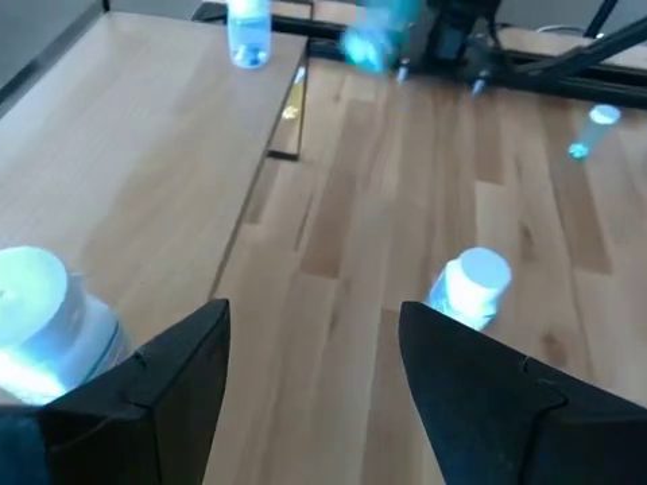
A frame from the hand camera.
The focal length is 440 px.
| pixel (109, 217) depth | 255mm. |
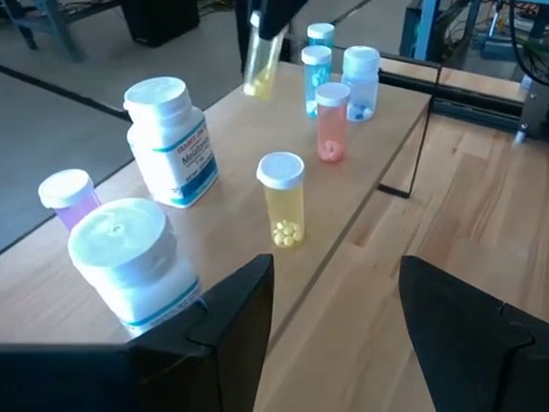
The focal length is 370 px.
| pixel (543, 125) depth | 528mm. |
